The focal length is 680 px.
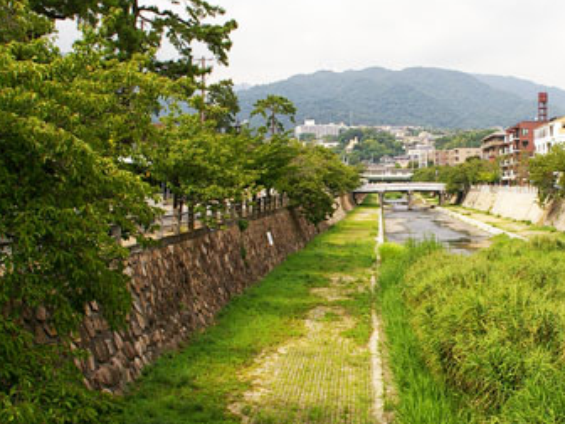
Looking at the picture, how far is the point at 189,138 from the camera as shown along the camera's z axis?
62.9 feet

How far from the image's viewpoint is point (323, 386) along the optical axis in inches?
545

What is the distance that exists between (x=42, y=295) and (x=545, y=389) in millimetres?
7156

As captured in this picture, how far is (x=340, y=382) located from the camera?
14.1m

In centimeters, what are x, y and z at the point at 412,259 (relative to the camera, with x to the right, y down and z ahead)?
(519, 191, 2647)

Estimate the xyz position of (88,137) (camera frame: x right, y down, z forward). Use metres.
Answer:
(-2.24, -0.87, 8.41)

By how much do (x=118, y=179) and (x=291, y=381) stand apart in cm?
807

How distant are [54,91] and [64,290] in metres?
2.17

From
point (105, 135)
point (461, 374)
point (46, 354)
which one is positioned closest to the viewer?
point (46, 354)

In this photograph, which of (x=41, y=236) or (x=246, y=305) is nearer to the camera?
(x=41, y=236)

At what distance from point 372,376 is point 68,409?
30.8 feet

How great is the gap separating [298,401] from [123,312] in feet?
20.7

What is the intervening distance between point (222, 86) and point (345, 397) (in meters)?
23.2

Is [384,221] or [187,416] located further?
[384,221]

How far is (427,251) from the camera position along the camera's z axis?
2763cm

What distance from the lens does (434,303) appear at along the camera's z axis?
16.1 metres

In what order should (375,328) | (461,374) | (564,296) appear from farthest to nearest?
1. (375,328)
2. (564,296)
3. (461,374)

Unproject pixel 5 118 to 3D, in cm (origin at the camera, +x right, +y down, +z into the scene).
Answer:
(-229, -77, 612)

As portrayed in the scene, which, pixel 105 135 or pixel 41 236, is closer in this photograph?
pixel 41 236

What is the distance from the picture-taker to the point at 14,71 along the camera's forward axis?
611 centimetres

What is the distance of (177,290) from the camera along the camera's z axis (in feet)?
59.0

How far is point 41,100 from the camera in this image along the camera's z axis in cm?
733

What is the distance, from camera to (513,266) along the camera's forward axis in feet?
66.2
